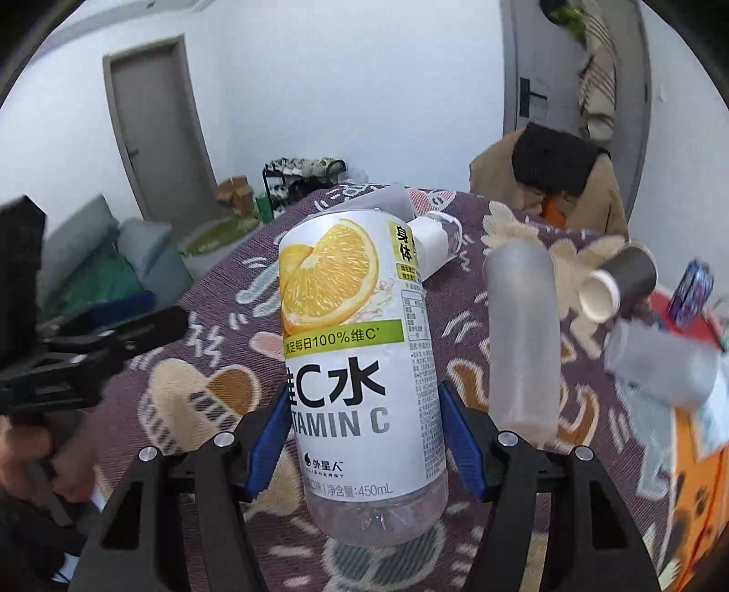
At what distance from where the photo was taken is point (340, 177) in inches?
69.17

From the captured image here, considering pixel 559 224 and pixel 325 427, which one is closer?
pixel 325 427

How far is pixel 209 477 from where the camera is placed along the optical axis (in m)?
0.057

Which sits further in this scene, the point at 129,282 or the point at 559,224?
the point at 129,282

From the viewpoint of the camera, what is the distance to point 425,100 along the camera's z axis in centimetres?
125.4

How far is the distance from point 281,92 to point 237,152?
801mm

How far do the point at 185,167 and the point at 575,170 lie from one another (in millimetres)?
2803

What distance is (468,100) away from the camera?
1144 millimetres

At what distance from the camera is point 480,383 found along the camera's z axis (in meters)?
0.236

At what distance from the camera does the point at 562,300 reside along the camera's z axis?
0.298 m

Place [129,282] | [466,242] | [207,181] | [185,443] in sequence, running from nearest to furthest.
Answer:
[185,443] < [466,242] < [129,282] < [207,181]

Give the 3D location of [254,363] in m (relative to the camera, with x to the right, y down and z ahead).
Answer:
(-0.115, 0.054, 0.274)

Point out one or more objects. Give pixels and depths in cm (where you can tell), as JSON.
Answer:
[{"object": "dark paper cup", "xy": [620, 283]}, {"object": "lemon-label plastic cup", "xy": [360, 364], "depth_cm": 8.8}, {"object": "grey frosted tumbler", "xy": [524, 337], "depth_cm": 20.1}]

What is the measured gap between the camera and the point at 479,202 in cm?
43.3

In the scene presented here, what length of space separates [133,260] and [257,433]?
1728 millimetres

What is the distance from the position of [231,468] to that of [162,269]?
5.301 feet

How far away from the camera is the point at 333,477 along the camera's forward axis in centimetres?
8.3

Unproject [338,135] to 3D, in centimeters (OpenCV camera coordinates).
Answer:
(-17.5, -121.2, 163.7)
